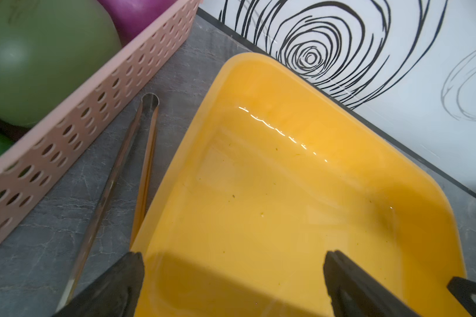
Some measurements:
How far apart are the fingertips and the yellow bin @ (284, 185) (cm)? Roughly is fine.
16 centimeters
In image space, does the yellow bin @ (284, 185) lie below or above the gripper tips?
above
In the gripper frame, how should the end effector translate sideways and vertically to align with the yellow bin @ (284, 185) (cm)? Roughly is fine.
right 6 centimeters, then down 6 centimeters
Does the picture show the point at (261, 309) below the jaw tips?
yes
